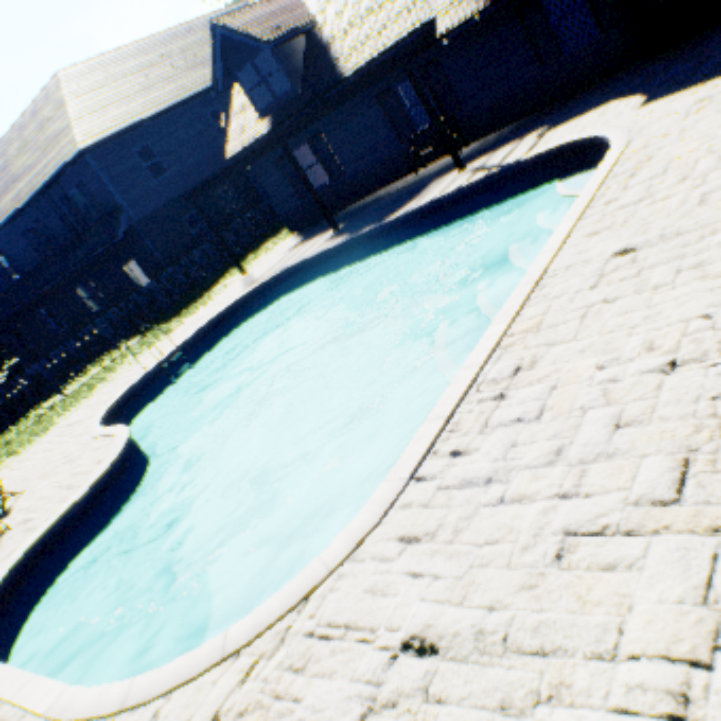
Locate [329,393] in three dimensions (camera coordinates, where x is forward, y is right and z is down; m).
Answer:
(16.72, -0.72, 0.82)

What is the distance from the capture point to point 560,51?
17.2 m

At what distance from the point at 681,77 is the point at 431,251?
6.58m

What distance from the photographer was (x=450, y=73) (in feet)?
62.8

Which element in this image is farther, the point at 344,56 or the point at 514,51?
the point at 344,56

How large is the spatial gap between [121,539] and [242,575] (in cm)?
213

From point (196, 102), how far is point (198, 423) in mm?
21163

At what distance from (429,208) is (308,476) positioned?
22.9 ft

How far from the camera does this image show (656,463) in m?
4.21

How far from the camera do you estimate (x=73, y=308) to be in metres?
38.0

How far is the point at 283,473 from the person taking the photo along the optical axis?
1418cm

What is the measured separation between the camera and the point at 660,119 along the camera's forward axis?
35.8ft

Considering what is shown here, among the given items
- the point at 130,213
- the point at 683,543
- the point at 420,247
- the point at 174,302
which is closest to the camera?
the point at 683,543

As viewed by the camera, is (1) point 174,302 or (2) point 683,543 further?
(1) point 174,302

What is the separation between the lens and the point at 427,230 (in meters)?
16.5

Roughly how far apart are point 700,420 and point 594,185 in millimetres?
6332

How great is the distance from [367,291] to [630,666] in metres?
16.0

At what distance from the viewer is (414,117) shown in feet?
67.7

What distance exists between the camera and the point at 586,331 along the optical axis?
6.23 meters

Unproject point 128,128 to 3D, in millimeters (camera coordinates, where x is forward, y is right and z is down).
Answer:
(30685, -10026, -10084)

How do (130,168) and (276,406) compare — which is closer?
(276,406)

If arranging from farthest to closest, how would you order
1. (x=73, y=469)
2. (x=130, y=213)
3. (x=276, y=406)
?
(x=130, y=213), (x=276, y=406), (x=73, y=469)

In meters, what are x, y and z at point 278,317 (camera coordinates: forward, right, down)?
(20.36, -2.37, -1.27)
